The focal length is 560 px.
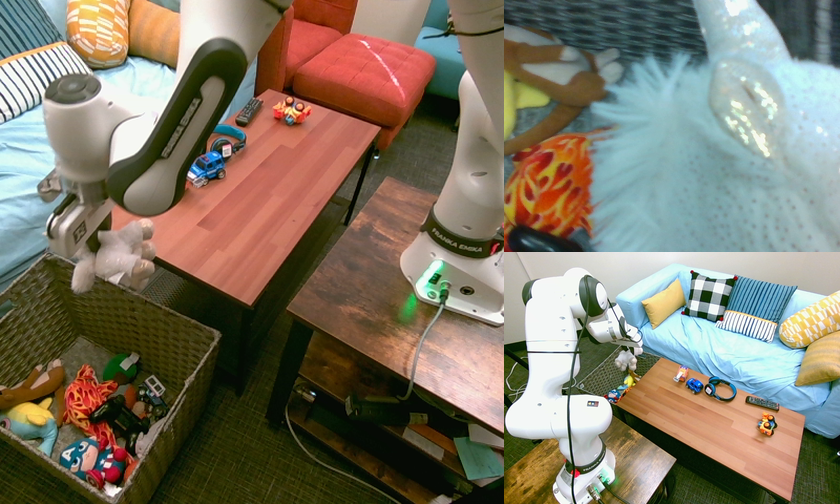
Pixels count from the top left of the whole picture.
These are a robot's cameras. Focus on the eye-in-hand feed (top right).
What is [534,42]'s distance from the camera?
1.850ft

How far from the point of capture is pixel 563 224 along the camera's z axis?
62.2 centimetres

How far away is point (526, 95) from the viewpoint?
0.618 meters

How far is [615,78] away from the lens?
0.651 meters

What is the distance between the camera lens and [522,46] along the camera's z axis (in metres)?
0.549

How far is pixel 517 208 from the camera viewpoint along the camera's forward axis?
1.943ft

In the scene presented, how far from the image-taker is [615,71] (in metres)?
0.654

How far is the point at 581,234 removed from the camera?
63.6 centimetres
